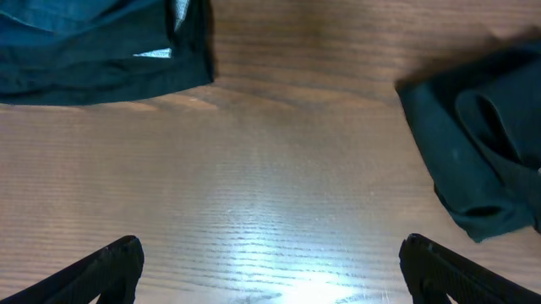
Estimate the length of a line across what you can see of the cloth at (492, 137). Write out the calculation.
Actual size ≈ 15.4 cm
Edge pixels: (468, 64), (522, 226)
Size in the image = √((522 - 468)² + (226 - 64)²) = 171 px
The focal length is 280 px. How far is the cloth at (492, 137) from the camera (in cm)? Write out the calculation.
Depth = focal length × actual size / size in the image = 280 × 15.4 / 171 = 25.2 cm
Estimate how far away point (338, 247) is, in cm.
26.6
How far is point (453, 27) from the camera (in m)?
0.256
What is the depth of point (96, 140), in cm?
27.1
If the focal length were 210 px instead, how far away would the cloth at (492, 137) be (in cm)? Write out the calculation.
Depth = focal length × actual size / size in the image = 210 × 15.4 / 171 = 18.9 cm
